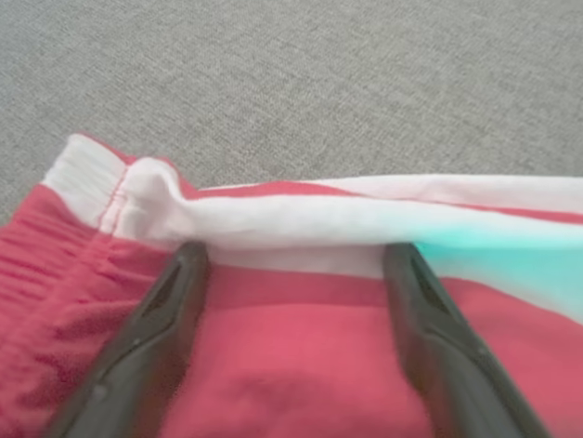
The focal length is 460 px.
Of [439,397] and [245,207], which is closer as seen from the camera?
[439,397]

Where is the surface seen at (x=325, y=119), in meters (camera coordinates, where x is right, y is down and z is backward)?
(0.010, -0.030, -0.138)

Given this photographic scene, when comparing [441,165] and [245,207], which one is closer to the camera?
[245,207]

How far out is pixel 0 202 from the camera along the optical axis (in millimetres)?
130

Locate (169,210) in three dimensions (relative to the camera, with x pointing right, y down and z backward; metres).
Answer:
(-0.028, -0.002, -0.105)

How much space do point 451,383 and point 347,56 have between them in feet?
0.376

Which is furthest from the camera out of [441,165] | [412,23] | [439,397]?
[412,23]

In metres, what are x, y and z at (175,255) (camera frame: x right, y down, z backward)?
(-0.026, 0.008, -0.101)

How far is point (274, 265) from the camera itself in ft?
0.353

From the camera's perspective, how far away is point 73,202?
0.107 m

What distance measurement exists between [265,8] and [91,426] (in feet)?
0.504

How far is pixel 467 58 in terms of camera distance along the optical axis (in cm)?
15.2

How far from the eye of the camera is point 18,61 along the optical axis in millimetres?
164

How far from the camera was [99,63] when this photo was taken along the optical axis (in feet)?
0.523

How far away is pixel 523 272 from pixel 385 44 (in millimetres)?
93

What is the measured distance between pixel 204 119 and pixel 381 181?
5.9 cm

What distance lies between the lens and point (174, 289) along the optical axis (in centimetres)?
9.1

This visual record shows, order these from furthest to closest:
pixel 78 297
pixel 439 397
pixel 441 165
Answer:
1. pixel 441 165
2. pixel 78 297
3. pixel 439 397

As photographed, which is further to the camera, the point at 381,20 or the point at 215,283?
the point at 381,20

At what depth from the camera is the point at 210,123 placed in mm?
140

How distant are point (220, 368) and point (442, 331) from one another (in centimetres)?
4.2

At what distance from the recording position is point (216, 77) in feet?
0.495

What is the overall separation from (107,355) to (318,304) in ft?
0.149
